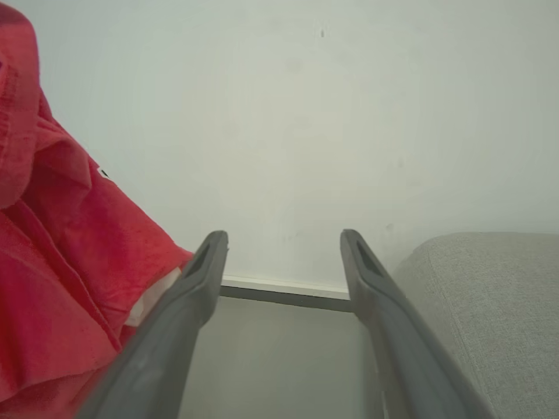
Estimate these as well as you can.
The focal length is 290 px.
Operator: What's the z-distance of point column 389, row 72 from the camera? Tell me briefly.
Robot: 0.450m.
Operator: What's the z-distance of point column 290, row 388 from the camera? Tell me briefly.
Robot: 0.524m.
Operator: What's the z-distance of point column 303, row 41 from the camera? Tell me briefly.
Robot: 0.464m.
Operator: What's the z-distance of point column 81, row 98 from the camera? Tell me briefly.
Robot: 0.603m.
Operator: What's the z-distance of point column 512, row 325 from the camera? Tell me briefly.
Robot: 0.240m.
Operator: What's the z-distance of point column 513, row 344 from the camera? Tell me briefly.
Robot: 0.225m.
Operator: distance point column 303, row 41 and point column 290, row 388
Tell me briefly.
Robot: Straight line: 0.616m.
